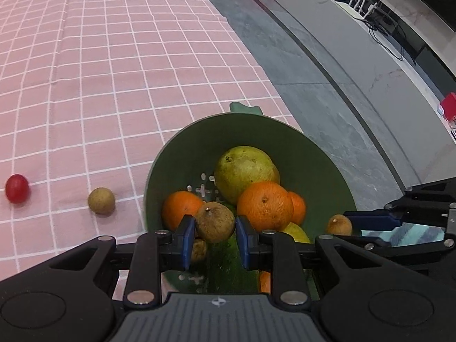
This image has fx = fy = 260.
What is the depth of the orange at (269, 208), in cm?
20.8
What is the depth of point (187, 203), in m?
0.217
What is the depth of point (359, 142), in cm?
108.1
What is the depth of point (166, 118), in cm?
32.4
